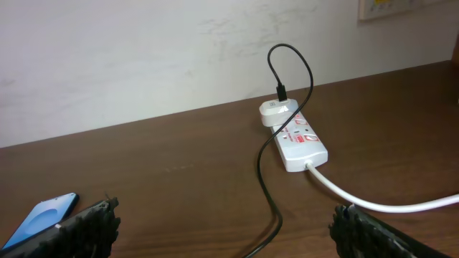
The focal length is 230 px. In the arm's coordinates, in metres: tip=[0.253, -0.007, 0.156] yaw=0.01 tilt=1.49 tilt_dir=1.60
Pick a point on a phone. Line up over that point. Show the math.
Phone: pixel (53, 208)
Going straight down, the gripper lands: below the picture
Offset right in the picture ≈ -0.325 m
Offset up in the picture ≈ 0.195 m
Picture right, in the arm's axes = (cos(yaw), sin(yaw)) = (cos(0.01), sin(0.01)) = (1.000, 0.010)
Picture up, in the arm's axes = (-sin(yaw), cos(yaw)) = (-0.010, 1.000)
Move = offset right × picture right + offset up × picture up = -0.325 × (1.000, 0.010) + 0.195 × (-0.010, 1.000) = (-0.327, 0.192) m
New position = tip + move = (0.253, -0.007) + (-0.327, 0.192) = (-0.074, 0.185) m
Length of the move = √((-0.327)² + 0.192²) = 0.379 m
Lined up already (within 0.02 m)? 0.379 ≥ 0.02, so no
